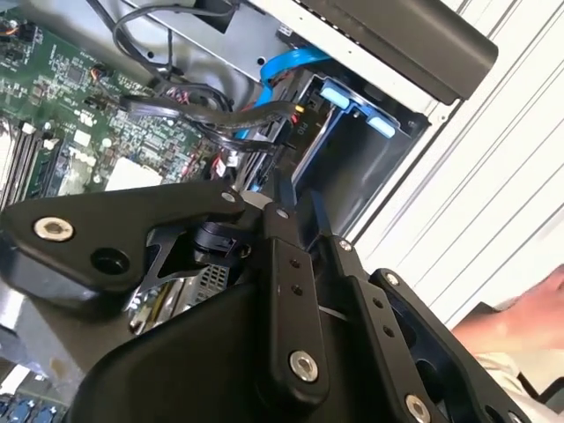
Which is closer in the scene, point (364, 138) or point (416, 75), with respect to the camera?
point (416, 75)

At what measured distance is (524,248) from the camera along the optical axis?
16.25 inches

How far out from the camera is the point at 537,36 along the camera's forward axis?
31.0 centimetres

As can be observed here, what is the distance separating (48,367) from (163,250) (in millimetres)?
36

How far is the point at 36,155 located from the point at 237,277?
30.1 centimetres

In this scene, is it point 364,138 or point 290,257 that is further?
point 364,138

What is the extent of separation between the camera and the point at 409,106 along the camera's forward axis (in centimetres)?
18.2

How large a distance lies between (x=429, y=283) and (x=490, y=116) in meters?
0.203

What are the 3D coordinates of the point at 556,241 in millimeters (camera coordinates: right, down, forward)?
(364, 41, 455)

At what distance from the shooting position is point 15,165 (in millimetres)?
330

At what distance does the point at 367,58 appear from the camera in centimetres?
17.2

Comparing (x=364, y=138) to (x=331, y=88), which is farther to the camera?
(x=364, y=138)

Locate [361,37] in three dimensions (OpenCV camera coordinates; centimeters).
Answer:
(3.9, -8.3, 16.7)

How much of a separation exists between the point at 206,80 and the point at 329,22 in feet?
0.613

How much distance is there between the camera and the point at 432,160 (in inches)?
14.23

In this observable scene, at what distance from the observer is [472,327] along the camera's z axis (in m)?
0.555

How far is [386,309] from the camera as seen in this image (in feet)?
0.302
